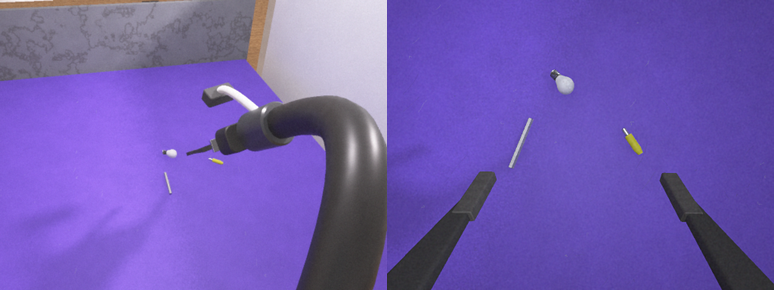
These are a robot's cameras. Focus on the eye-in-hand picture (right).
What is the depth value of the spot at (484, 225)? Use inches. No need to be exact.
9 in
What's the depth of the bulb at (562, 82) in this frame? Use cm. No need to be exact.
24 cm
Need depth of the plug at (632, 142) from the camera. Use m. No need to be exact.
0.23 m
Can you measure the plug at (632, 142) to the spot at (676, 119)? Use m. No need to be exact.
0.07 m
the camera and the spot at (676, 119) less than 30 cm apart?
yep
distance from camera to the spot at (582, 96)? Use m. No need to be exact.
0.26 m
